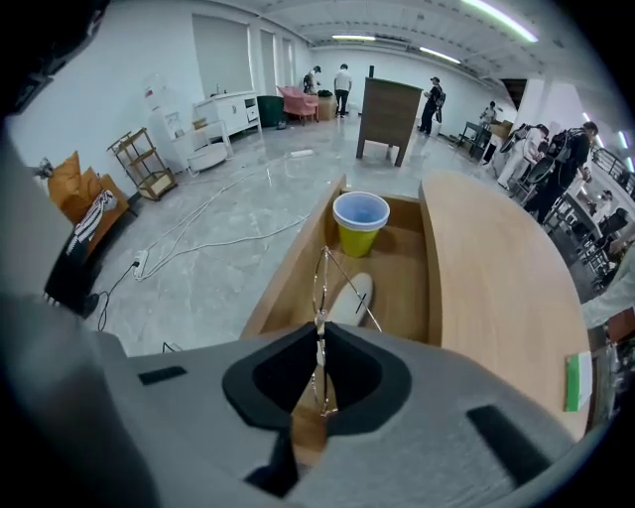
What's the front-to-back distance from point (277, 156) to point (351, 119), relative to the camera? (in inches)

78.8

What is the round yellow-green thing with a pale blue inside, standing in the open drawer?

It is a cup.

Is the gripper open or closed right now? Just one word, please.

Closed

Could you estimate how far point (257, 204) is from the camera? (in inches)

34.3

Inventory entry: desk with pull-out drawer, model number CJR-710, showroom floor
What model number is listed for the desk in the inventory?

The desk's model number is listed as CJR-710.

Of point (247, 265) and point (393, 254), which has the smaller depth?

point (393, 254)

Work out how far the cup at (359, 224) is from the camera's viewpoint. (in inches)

6.5

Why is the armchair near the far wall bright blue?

It isn't blue; it's pink.

